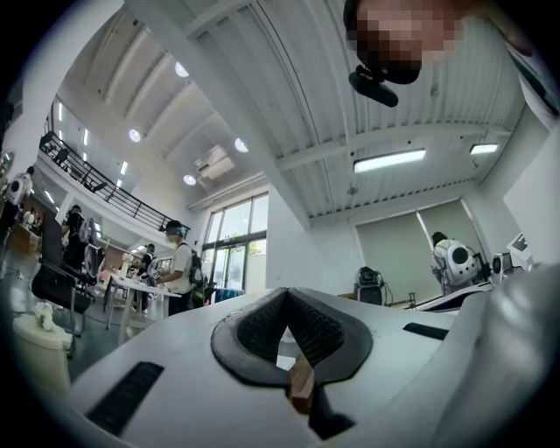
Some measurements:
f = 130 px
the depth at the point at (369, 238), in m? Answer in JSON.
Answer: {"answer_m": 2.67}
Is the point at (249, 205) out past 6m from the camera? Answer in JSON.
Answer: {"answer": false}
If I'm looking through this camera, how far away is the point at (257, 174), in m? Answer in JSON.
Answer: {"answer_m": 4.32}
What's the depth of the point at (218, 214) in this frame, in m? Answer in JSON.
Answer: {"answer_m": 5.26}
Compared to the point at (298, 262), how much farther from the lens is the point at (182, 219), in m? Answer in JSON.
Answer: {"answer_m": 2.00}
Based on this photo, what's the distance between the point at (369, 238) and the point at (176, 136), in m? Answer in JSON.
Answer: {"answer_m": 7.08}
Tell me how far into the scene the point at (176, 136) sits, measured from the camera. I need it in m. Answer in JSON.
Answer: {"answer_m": 3.66}
